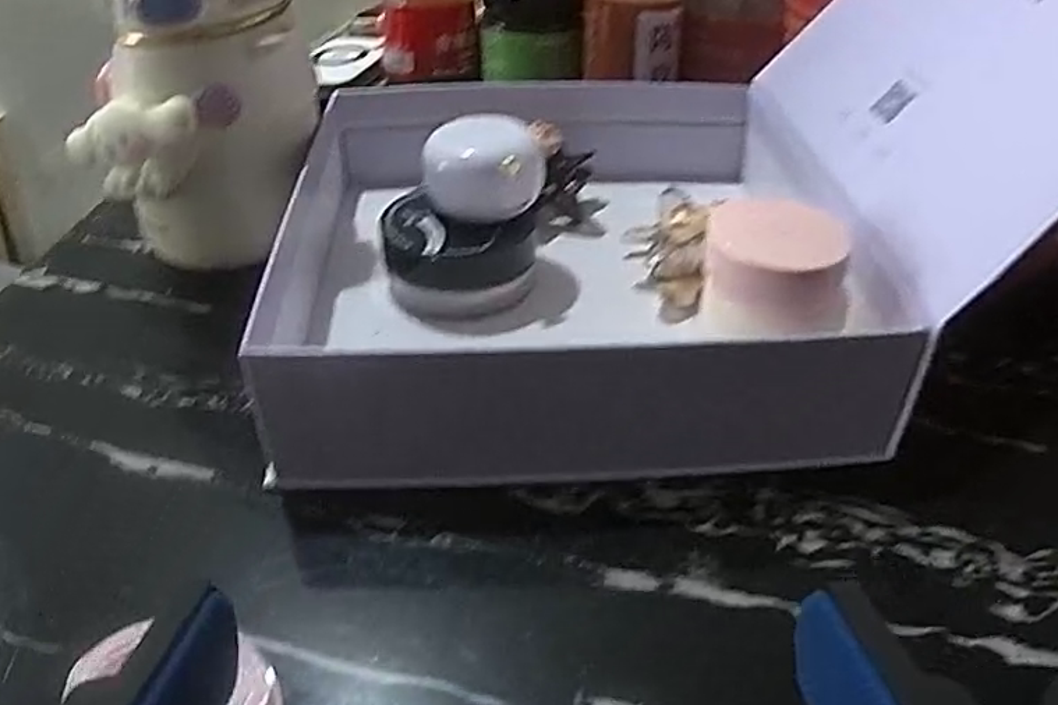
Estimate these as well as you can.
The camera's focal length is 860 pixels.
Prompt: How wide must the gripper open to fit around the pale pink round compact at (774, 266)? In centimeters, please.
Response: 4.6 centimeters

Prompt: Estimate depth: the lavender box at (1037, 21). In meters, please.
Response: 0.270 meters

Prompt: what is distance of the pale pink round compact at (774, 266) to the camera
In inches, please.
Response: 10.3 inches

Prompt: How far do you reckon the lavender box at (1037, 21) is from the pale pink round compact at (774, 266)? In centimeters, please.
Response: 15.9 centimeters

